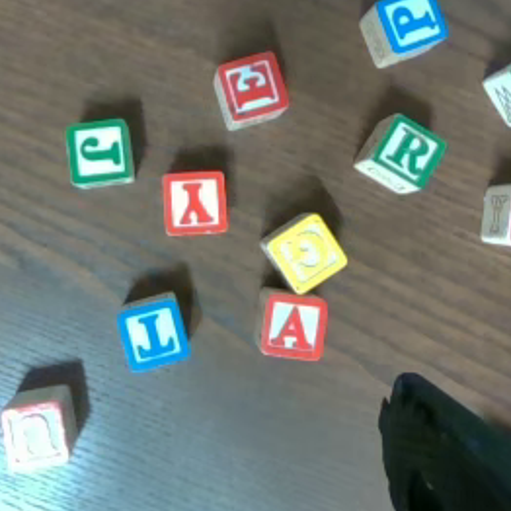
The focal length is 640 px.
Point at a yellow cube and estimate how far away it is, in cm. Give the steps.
Location: (303, 252)
Endpoints: (286, 224), (323, 279)
Apparent span = √((323 − 286)² + (279 − 224)²) = 66 px
Real span ≈ 3.3 cm
Distance = focal length × real span / apparent span = 640 × 3.3 / 66 = 32.0 cm
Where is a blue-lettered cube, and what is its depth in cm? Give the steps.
Location: (153, 322)
Endpoints: (144, 299), (162, 364)
Apparent span = √((162 − 144)² + (364 − 299)²) = 67 px
Real span ≈ 3.3 cm
Distance = focal length × real span / apparent span = 640 × 3.3 / 67 = 31.5 cm
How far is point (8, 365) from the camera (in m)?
0.338
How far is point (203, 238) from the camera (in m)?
0.342
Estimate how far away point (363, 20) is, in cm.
34.1
